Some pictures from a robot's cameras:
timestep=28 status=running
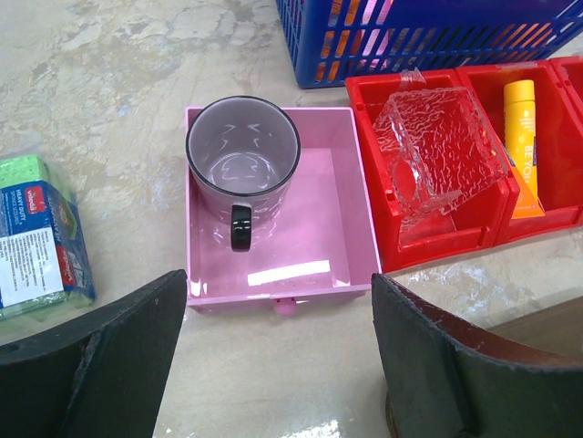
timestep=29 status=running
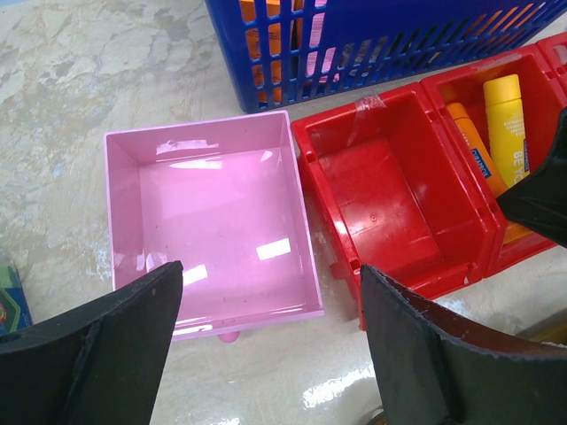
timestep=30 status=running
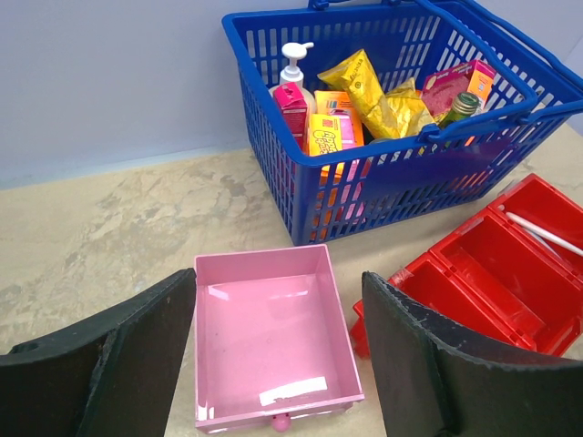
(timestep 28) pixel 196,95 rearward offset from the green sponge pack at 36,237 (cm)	14
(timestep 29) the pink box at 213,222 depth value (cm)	33
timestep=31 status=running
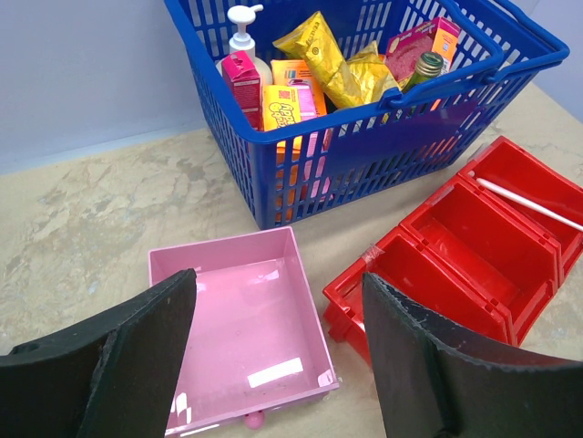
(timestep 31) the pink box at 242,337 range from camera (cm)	38
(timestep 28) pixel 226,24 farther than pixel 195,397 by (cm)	14
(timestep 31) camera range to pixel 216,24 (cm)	46
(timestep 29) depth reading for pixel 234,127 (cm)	30
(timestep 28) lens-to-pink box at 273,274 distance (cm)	34
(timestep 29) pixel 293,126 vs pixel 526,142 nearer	pixel 293,126
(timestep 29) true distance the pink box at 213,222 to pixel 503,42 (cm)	35
